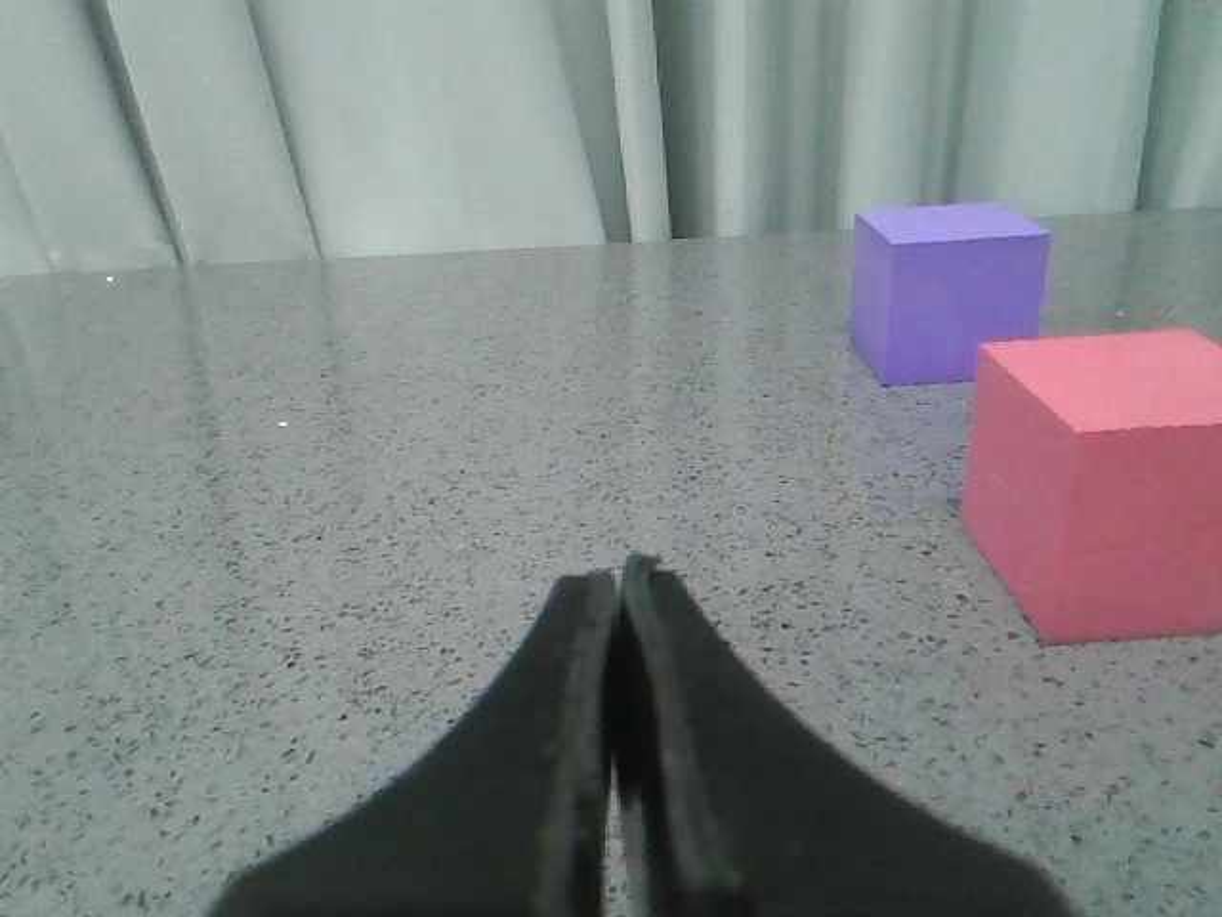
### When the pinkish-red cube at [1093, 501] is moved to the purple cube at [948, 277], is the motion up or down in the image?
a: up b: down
a

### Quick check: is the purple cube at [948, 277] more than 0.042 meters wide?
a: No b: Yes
b

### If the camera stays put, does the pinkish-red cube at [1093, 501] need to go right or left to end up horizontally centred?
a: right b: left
b

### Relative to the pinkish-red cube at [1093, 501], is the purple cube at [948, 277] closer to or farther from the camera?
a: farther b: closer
a

